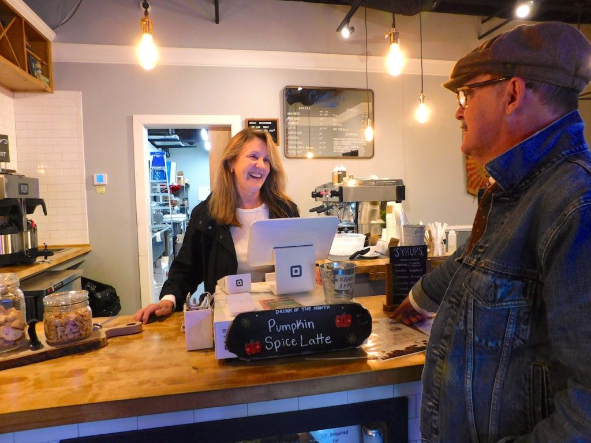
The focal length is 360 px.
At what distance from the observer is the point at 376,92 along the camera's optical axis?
4352mm

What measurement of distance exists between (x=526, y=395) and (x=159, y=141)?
821 centimetres

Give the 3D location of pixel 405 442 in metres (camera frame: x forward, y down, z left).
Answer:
(1.12, 0.68, -0.34)

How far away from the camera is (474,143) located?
2.76 feet

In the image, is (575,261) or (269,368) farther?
(269,368)

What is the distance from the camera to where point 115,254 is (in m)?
3.86

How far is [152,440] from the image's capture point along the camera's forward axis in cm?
95

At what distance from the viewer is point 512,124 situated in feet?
2.51

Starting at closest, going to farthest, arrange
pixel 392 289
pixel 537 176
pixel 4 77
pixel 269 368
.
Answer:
pixel 537 176 → pixel 269 368 → pixel 392 289 → pixel 4 77

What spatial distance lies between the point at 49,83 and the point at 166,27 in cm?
129

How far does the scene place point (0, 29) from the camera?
2.95 metres

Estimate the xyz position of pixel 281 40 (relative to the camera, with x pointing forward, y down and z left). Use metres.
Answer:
(4.09, -2.04, 0.15)

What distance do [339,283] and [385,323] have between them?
11.4 inches

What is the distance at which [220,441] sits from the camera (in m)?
0.98

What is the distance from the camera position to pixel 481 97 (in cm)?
80

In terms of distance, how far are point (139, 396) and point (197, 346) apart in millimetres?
261

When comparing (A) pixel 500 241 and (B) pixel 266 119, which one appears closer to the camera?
(A) pixel 500 241

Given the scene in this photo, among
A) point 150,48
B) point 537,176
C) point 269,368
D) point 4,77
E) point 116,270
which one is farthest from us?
point 116,270

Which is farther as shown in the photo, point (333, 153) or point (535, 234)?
point (333, 153)

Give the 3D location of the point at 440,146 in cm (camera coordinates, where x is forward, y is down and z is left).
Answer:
(459, -94, -183)

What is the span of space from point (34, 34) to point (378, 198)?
11.6 ft

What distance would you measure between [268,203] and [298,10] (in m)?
3.07

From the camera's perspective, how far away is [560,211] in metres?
0.63
